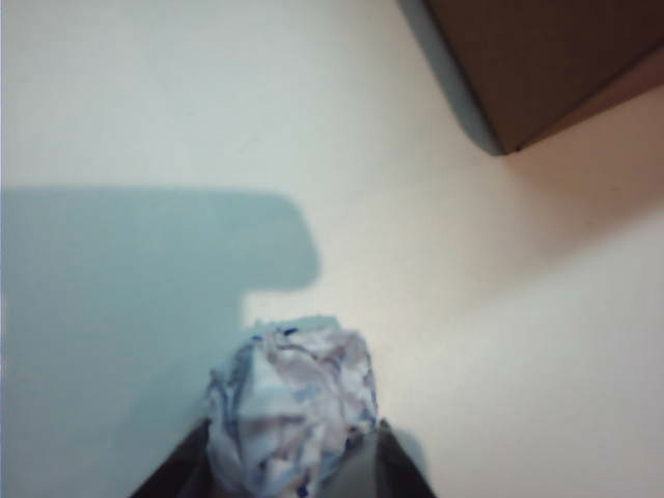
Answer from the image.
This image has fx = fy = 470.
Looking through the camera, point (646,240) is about 0.129 m away.
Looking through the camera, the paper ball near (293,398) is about 0.095 m away.
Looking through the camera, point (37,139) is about 0.113 m away.
